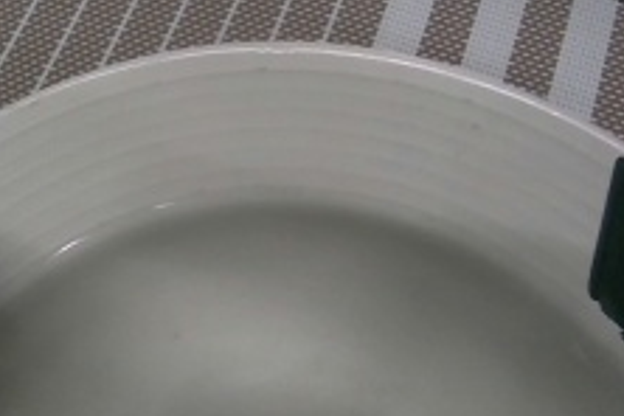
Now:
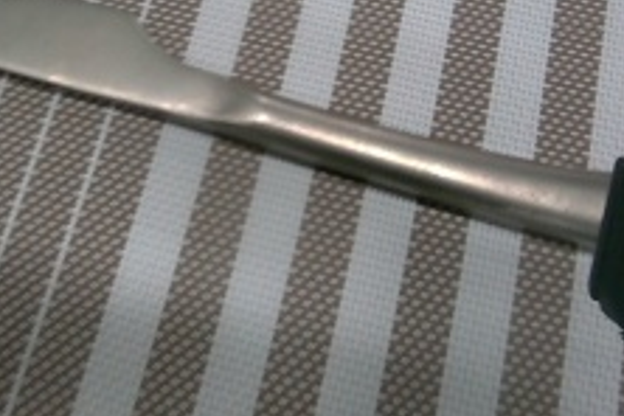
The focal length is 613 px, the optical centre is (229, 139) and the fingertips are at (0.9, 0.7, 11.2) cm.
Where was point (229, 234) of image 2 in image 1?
[467, 8]
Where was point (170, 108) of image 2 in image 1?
out of view
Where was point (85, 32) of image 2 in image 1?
out of view
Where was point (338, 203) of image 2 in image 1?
out of view
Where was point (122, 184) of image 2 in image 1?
out of view
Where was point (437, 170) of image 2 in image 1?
out of view
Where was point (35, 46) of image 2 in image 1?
out of view
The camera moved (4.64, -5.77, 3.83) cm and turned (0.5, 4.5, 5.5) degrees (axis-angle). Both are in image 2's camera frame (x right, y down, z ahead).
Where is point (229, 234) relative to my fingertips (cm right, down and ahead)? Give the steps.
Same point in image 1: (467, 8)
Lens distortion: small
With the camera's turn undone = (467, 8) rotated by (-0.5, -4.5, -5.5) degrees = (400, -2)
Disparity in y = -2 - 234 = -236 px
Pixels from centre = -2 - 139 = -141 px
Depth = (focal length · move down - pixels from centre · move ahead) / disparity = (613 · (-5.77) - (-141) · 3.83) / (-236) = (-3537.01 - (-540.03)) / (-236) = -2996.98 / (-236) = 12.7 cm
Right of the camera = (x - centre x) · depth / focal length = (229 - 229) · 12.7 / 613 = 0.0 cm
Down from the camera = (y - centre y) · depth / focal length = (234 - 139) · 12.7 / 613 = 2.0 cm
From the fingertips = (right, down, depth) - fingertips = (0.0, 2.0, 12.7) - (0.9, 0.7, 11.2) = (-0.9, 1.3, 1.5) cm
Between the fingers? maybe
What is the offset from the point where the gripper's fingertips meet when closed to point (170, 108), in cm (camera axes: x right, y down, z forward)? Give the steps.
Same point in image 1: out of view, so can't triangulate
Depth by eye ≈ 13.2 cm
Right of the camera = (x - centre x) · depth / focal length = (170 - 229) · 13.2 / 613 = -1.3 cm
Down from the camera = (y - centre y) · depth / focal length = (108 - 139) · 13.2 / 613 = -0.7 cm
From the fingertips = (right, down, depth) - fingertips = (-1.3, -0.7, 13.2) - (0.9, 0.7, 11.2) = (-2.2, -1.4, 2.0) cm
Between the fingers? no
